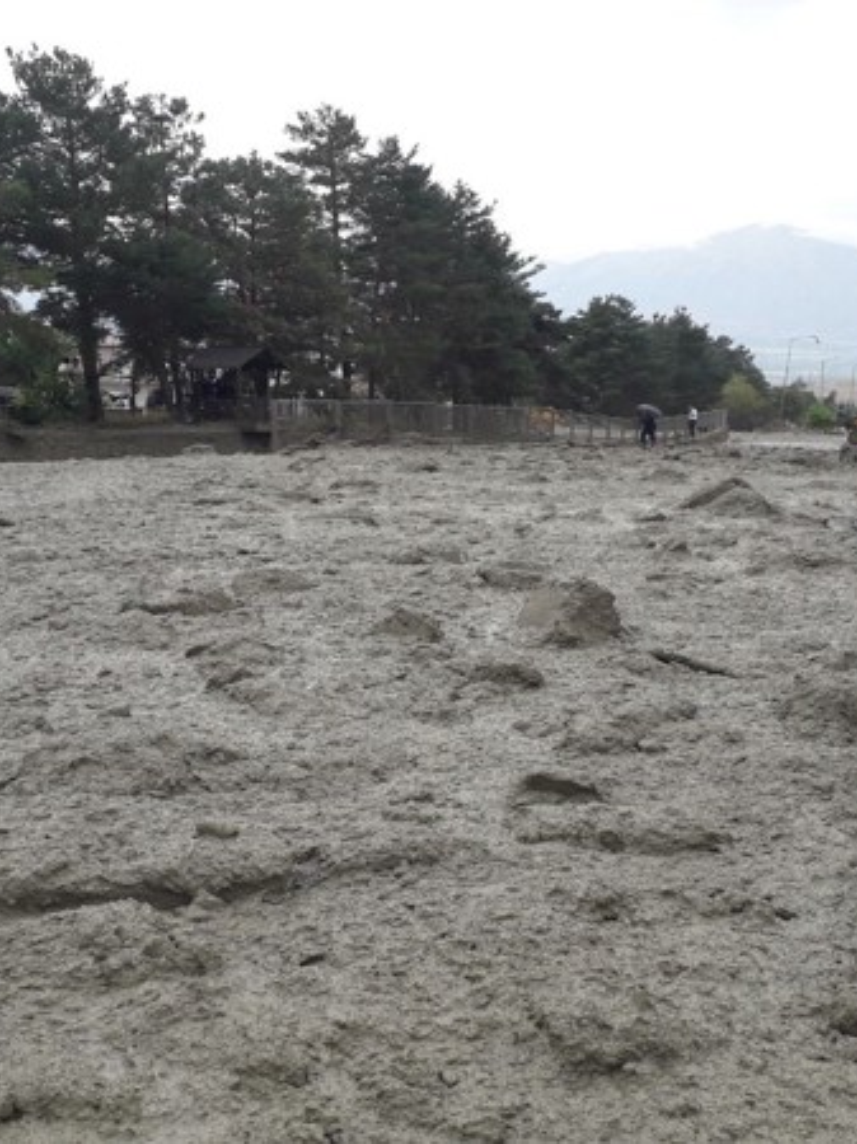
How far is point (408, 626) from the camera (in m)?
6.301
